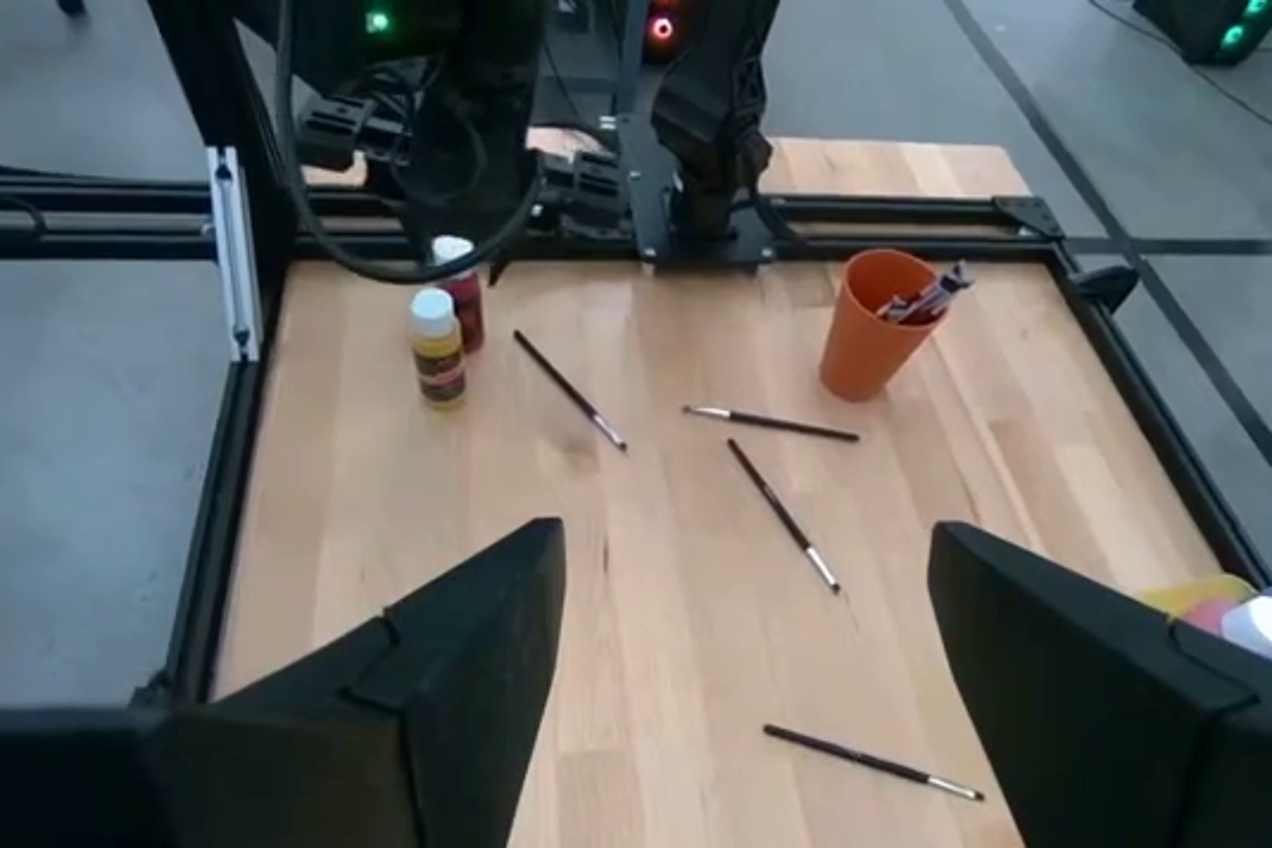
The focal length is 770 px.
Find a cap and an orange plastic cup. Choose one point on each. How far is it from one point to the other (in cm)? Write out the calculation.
Cap: pixel (1261, 625), depth ≈ 38.4 cm
Orange plastic cup: pixel (869, 345), depth ≈ 58.2 cm
Gap across the image ≈ 22.0 cm
Depth gap = 58.2 - 38.4 = 19.8 cm
Straight-line distance = √(gap across the image² + depth gap²) = √(22.0² + 19.8²) = 29.6 cm
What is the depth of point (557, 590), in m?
0.103
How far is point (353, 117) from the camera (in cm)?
39.9
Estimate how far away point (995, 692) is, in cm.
8.8
